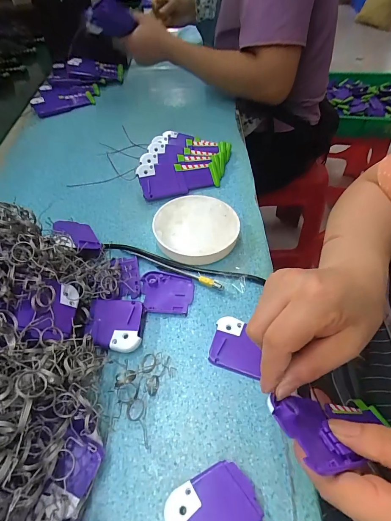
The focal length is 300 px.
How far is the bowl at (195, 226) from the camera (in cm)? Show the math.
Edge pixels: (151, 229), (240, 229)
Actual size ~ 11.4 cm
Size in pixels = 240 - 151 = 89 px
Distance from the camera = focal length * actual size / size in pixels = 300 * 11.4 / 89 = 38.4 cm
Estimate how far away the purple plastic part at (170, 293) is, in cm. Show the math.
Edge pixels: (141, 291), (194, 291)
Actual size ~ 5.9 cm
Size in pixels = 194 - 141 = 53 px
Distance from the camera = focal length * actual size / size in pixels = 300 * 5.9 / 53 = 33.4 cm
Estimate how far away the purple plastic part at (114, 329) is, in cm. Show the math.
Edge pixels: (86, 328), (141, 328)
Actual size ~ 5.6 cm
Size in pixels = 141 - 86 = 55 px
Distance from the camera = focal length * actual size / size in pixels = 300 * 5.6 / 55 = 30.5 cm
